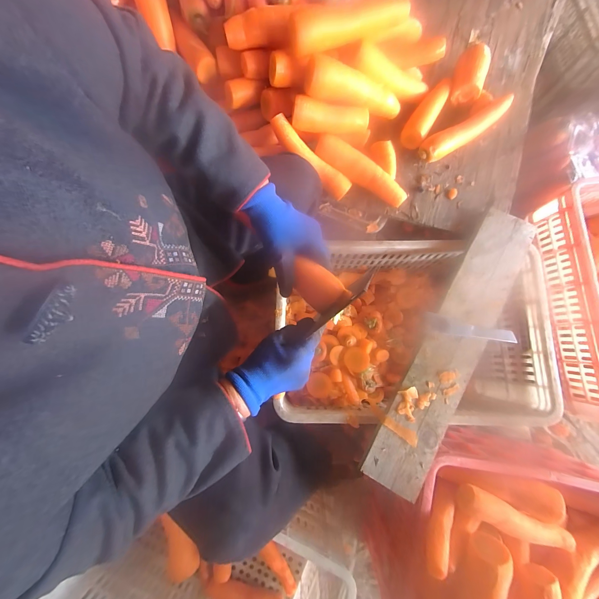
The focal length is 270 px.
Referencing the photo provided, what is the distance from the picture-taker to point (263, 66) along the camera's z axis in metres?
0.491

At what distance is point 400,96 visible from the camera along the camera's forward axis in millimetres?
553

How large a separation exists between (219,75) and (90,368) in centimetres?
59.3

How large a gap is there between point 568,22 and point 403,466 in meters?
1.179

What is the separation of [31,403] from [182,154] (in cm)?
26.3

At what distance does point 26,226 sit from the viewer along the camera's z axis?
0.493ft

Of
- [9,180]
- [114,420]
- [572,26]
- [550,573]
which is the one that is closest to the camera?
[9,180]

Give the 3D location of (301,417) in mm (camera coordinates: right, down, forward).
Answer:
(4, 214, 483)

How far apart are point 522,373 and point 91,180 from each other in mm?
739

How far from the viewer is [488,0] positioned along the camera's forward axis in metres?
0.631

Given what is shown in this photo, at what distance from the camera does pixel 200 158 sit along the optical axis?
0.295 m

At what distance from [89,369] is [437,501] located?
57.6cm

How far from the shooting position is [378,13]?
451 millimetres

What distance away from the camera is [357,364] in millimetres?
575

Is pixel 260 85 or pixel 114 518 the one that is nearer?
pixel 114 518

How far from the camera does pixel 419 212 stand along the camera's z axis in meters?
0.553

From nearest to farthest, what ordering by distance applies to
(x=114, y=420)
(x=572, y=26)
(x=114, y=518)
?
(x=114, y=420)
(x=114, y=518)
(x=572, y=26)

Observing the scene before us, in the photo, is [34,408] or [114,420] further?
[114,420]

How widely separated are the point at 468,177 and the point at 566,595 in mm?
722

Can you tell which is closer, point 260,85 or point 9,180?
point 9,180

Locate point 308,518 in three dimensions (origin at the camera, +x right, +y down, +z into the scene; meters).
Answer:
(0.018, 0.459, 0.561)

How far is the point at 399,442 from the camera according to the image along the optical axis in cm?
45.4

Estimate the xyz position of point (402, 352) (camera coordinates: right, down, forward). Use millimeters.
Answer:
(243, 124, 628)
